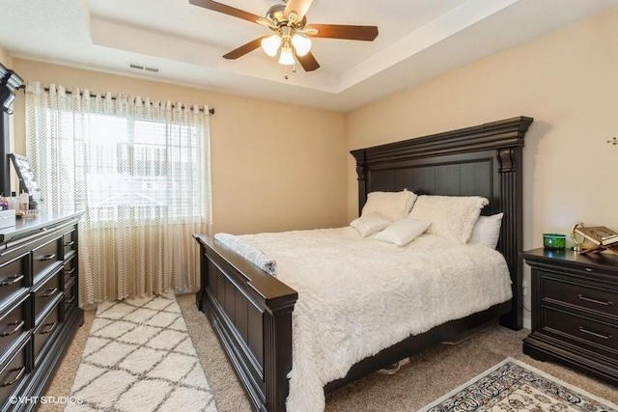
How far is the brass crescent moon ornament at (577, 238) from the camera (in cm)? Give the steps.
Endpoints: (576, 222), (578, 252)
True size: about 22.0 cm
Apparent size = sqrt((578 - 576)^2 + (252 - 222)^2) = 30 px
Focal length: about 290 px
Depth = focal length * true size / apparent size = 290 * 22.0 / 30 = 212.7 cm
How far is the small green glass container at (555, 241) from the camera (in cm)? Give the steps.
Endpoints: (542, 241), (566, 241)
True size: about 17.8 cm
Apparent size = 566 - 542 = 24 px
Depth = focal length * true size / apparent size = 290 * 17.8 / 24 = 215.1 cm
